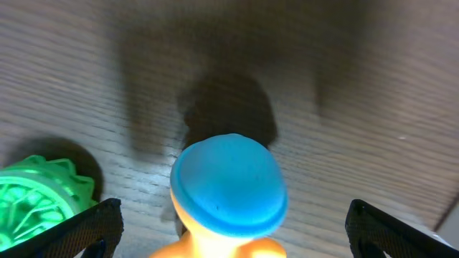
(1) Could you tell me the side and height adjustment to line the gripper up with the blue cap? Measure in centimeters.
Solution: 0 centimetres left and 1 centimetre up
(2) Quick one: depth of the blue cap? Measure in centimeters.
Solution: about 9 centimetres
